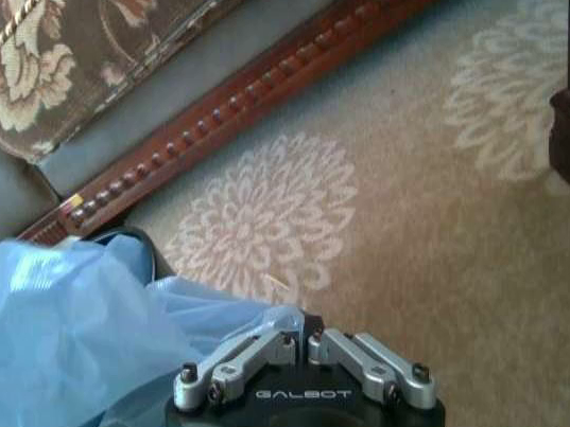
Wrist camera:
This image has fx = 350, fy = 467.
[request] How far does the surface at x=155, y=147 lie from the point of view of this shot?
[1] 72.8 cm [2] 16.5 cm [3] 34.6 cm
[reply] 1
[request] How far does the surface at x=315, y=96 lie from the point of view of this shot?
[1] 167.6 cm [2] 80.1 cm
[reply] 2
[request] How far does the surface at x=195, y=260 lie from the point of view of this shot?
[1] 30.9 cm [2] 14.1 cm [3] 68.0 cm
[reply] 3
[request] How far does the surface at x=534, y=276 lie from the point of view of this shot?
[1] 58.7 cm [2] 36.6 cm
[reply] 2
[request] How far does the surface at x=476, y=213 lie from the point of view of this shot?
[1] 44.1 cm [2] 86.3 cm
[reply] 1
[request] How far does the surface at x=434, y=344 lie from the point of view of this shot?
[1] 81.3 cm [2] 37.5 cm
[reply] 2
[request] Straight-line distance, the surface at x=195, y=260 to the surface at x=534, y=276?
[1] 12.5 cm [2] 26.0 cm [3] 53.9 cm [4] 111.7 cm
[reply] 3
